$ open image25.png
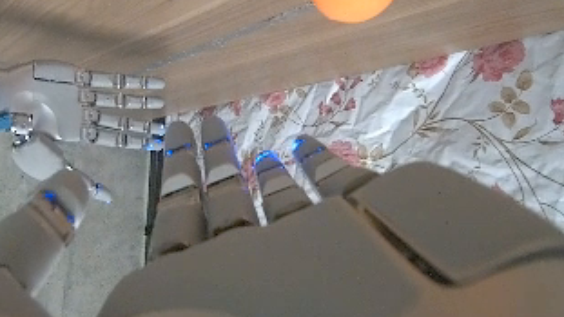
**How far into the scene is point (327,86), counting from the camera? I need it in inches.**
29.5 inches

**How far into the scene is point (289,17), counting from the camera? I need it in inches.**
19.3 inches

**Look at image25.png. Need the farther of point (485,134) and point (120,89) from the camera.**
point (485,134)

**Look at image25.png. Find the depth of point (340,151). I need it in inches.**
28.7 inches

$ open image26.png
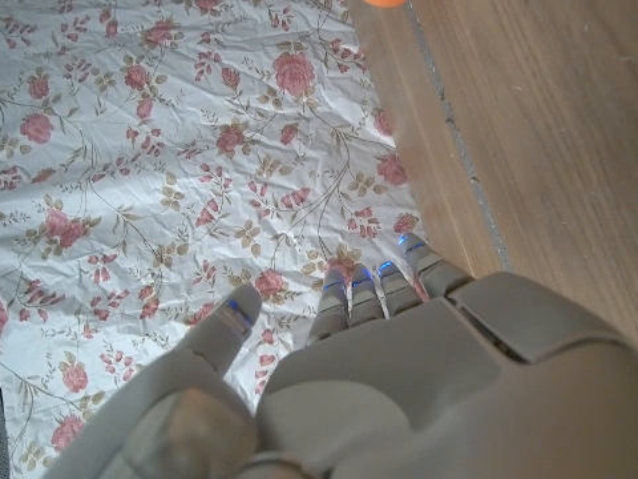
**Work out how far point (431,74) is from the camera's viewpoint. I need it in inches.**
11.8 inches

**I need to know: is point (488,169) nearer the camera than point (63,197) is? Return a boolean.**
true

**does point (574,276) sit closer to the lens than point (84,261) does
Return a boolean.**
true

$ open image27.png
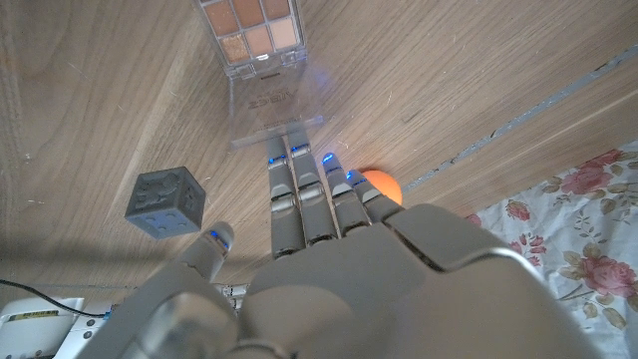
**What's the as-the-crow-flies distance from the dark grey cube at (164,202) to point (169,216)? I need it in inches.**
0.6 inches

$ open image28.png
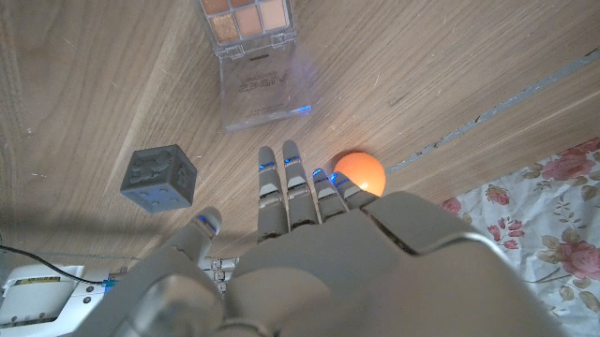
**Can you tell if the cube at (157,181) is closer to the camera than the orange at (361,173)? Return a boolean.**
true

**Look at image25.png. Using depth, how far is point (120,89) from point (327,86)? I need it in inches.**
15.5 inches

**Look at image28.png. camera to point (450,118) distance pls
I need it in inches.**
11.5 inches

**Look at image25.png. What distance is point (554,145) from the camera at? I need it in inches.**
21.7 inches

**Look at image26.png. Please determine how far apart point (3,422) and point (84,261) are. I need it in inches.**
11.2 inches

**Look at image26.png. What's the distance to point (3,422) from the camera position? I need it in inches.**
23.3 inches

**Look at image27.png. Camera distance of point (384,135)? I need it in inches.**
11.1 inches

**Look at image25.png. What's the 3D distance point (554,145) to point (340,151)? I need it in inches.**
11.4 inches

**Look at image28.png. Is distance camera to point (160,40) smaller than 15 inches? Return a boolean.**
true

